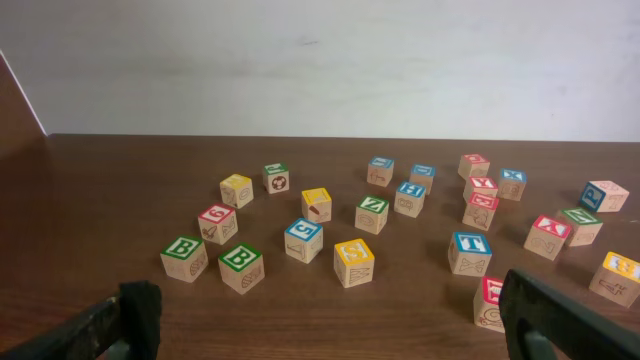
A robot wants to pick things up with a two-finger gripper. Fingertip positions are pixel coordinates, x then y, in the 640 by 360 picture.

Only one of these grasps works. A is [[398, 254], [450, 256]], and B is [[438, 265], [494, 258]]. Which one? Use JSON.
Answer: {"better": "B", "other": "finger_hits_object"}

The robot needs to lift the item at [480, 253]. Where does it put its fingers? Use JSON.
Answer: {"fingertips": [[439, 258], [493, 262]]}

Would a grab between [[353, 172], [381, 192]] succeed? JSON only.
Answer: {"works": false, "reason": "slips"}

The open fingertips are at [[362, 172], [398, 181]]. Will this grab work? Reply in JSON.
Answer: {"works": true}

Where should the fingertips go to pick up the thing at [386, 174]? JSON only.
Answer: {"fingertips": [[364, 171], [397, 181]]}

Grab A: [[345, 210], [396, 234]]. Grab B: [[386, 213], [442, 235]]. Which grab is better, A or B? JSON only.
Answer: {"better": "A", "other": "finger_hits_object"}

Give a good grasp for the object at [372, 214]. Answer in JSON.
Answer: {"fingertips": [[352, 212], [392, 227]]}

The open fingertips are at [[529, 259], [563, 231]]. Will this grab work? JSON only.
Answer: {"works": false, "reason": "blocked"}

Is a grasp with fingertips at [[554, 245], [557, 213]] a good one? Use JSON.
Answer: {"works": false, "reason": "finger_hits_object"}

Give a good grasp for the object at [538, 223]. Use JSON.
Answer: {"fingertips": [[508, 227], [582, 263]]}

